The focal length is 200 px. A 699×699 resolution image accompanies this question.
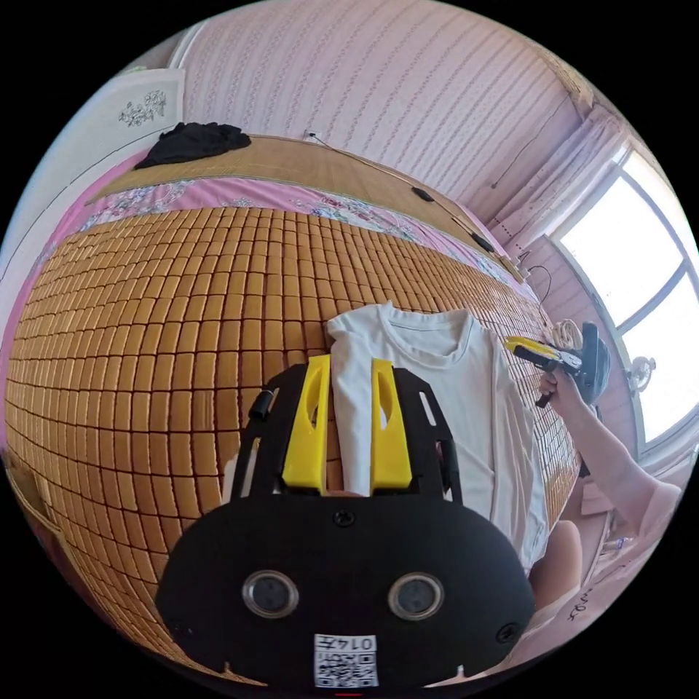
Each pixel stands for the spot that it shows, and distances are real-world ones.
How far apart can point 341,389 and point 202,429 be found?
14.3 cm

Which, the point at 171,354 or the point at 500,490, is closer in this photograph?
the point at 171,354

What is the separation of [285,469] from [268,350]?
17.0 centimetres

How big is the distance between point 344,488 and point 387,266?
364 millimetres

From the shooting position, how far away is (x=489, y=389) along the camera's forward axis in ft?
1.090

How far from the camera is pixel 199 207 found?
26.6cm

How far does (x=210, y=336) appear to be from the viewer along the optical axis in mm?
189

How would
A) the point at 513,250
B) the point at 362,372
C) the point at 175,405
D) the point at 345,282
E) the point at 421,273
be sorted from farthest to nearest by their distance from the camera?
the point at 513,250 > the point at 421,273 > the point at 345,282 > the point at 362,372 > the point at 175,405

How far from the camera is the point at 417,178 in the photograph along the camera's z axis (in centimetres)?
105.3

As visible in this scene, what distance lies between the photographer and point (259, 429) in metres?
0.074

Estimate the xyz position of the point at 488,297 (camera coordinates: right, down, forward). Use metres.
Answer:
(0.406, -0.177, 0.519)

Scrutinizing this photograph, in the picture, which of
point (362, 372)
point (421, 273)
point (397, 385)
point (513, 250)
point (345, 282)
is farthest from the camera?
point (513, 250)

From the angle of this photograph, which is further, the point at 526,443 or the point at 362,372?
the point at 526,443

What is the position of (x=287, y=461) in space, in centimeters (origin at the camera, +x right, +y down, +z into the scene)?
(-2.3, 3.7, 6.4)

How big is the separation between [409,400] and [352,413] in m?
0.126

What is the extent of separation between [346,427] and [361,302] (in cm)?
18.1

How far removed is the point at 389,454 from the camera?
6.8cm

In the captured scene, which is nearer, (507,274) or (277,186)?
(277,186)

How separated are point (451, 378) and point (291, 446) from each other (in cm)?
28.7

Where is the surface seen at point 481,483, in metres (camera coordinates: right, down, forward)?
(0.191, 0.189, 0.234)

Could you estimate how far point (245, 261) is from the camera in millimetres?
248

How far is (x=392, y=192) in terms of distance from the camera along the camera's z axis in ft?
2.094

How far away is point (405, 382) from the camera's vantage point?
10.0 centimetres
